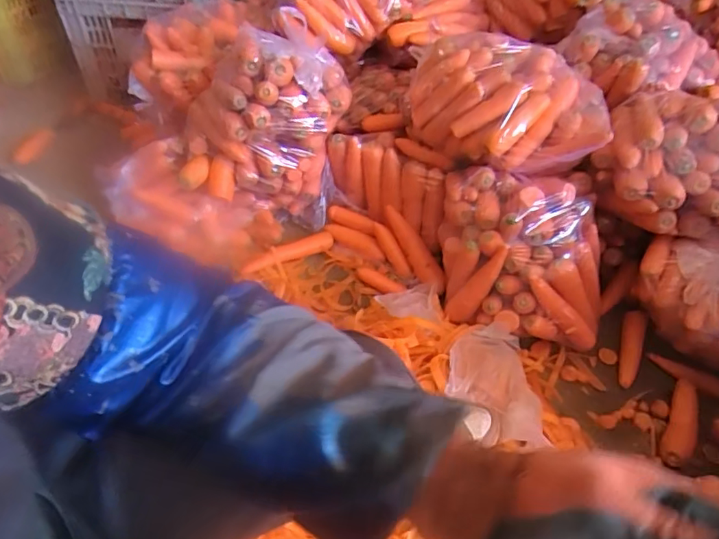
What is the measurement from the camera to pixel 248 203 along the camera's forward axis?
3.946 ft

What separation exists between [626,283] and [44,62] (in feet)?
5.452

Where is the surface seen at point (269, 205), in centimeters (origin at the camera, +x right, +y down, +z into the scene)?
(-21.9, -15.7, 125.6)

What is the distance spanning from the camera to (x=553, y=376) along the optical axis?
104.0 centimetres

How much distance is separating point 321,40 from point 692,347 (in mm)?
1042

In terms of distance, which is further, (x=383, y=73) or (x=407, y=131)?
(x=383, y=73)

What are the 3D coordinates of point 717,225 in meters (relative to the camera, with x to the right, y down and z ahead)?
(0.635, -0.078, 0.909)

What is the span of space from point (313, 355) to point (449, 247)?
2.562 ft

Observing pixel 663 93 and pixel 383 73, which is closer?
pixel 663 93

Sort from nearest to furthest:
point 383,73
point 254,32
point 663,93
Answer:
point 663,93, point 254,32, point 383,73

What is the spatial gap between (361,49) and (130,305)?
4.089ft

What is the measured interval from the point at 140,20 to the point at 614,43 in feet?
3.735

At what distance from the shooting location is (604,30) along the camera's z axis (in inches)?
43.48

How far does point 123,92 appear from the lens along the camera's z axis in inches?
57.47

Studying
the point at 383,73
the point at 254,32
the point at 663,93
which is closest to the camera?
the point at 663,93

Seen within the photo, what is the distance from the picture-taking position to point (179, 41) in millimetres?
1198

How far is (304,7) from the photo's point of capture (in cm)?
126.4

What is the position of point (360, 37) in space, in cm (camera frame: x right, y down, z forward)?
(0.3, -60.9, 134.6)

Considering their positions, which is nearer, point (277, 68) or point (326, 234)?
point (277, 68)

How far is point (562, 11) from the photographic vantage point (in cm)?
128.3

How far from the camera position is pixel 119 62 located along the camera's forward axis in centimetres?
138.0

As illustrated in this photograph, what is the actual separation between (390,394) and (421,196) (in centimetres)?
93.0

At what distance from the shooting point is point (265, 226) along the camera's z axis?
1.223 m
